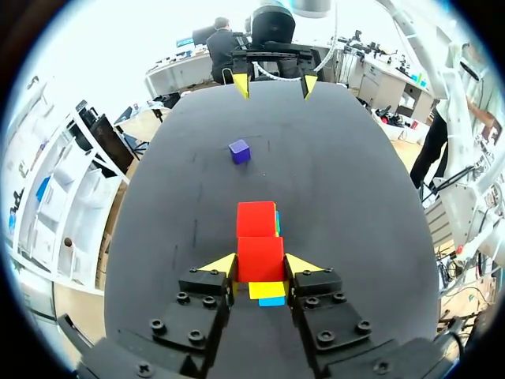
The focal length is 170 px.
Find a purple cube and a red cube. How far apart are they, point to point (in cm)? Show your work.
Purple cube: pixel (239, 149), depth ≈ 29.7 cm
Red cube: pixel (260, 254), depth ≈ 10.6 cm
Offset across the image ≈ 12.7 cm
Depth offset = 29.7 − 10.6 = 19.1 cm
Straight-line distance = √(offset across the image² + depth offset²) = √(12.7² + 19.1²) = 22.9 cm
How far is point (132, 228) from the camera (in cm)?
25.6
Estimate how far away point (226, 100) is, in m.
0.48
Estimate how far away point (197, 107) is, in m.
0.47
